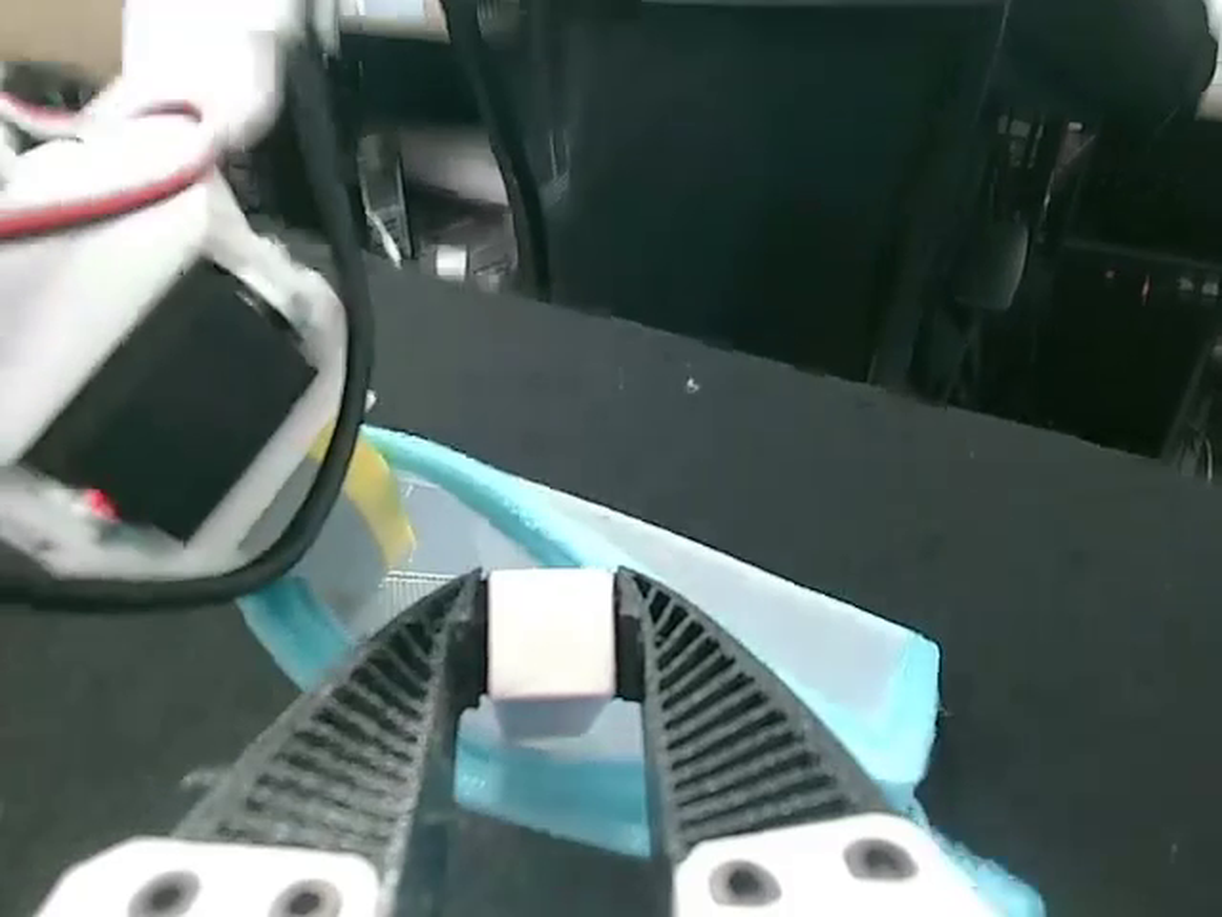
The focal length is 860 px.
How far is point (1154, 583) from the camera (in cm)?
32.5
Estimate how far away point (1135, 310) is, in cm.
136.0
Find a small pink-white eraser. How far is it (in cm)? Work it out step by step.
Position in the image: (550, 652)
Endpoints: (487, 655), (613, 655)
Size in the image = 613 - 487 = 126 px
Real size ≈ 1.7 cm
Depth = focal length * real size / size in the image = 860 * 1.7 / 126 = 11.6 cm
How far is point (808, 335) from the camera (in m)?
0.718
